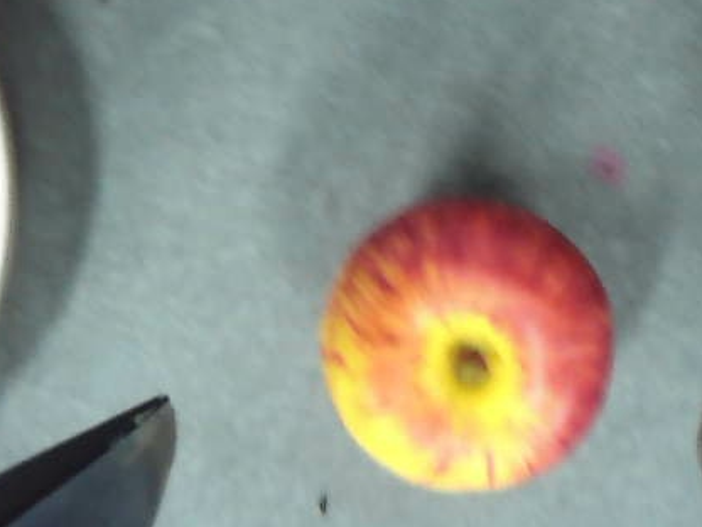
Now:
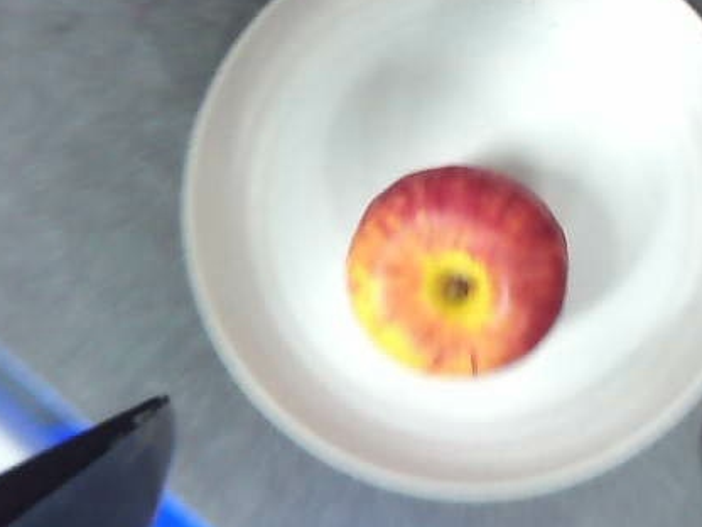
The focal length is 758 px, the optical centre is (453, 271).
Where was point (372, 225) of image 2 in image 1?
moved
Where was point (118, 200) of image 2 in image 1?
out of view
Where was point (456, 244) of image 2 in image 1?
moved
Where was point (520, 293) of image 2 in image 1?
moved
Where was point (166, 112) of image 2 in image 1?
out of view
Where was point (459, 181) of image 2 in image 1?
moved
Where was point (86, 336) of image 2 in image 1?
out of view
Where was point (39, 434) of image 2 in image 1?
out of view
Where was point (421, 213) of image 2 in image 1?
moved
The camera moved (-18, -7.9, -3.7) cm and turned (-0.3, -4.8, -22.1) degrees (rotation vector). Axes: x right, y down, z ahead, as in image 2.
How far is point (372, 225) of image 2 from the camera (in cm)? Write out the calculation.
Same point in image 1: it moved, so can't triangulate
Estimated depth ~ 22.7 cm
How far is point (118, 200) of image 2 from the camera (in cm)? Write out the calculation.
Same point in image 1: out of view, so can't triangulate
Estimated depth ~ 30.1 cm
